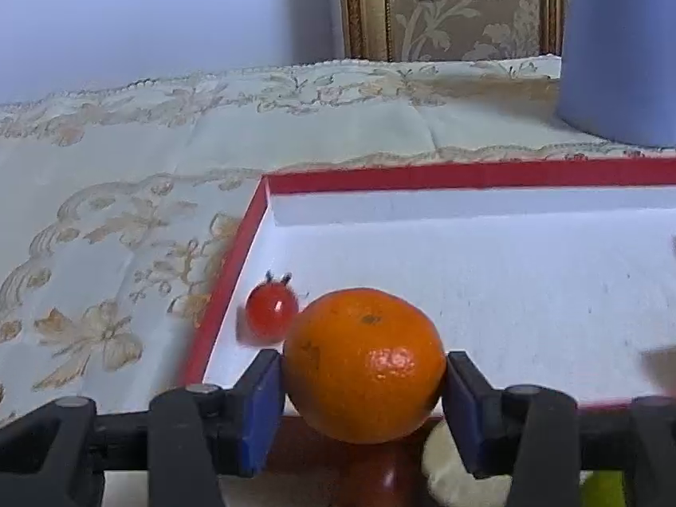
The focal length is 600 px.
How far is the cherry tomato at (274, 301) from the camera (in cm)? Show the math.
Real size ≈ 3.3 cm
Opposite edges: (255, 336), (289, 275)
Size in pixels = √((289 − 255)² + (336 − 275)²) = 70 px
Distance from the camera = focal length × real size / size in pixels = 600 × 3.3 / 70 = 28.3 cm
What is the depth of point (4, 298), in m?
0.309
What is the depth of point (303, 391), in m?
0.137
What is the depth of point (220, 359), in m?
0.244
